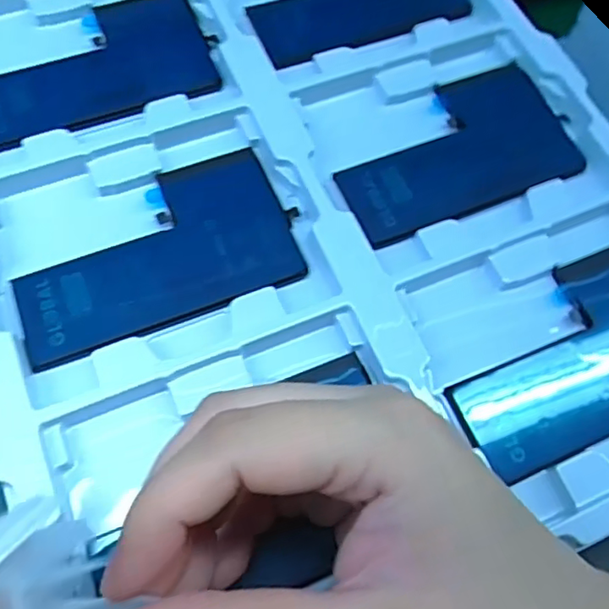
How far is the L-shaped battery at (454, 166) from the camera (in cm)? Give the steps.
Opposite edges: (343, 197), (557, 117)
True size ~ 10.3 cm
Size in the image = sqrt((557 - 343)**2 + (197 - 117)**2) = 228 px
Focal length ~ 610 px
Distance from the camera = focal length * true size / size in the image = 610 * 10.3 / 228 = 27.6 cm
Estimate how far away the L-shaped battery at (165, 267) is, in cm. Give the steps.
Opposite edges: (16, 306), (283, 208)
True size ~ 11.2 cm
Size in the image = sqrt((283 - 16)**2 + (306 - 208)**2) = 284 px
Distance from the camera = focal length * true size / size in the image = 610 * 11.2 / 284 = 24.1 cm
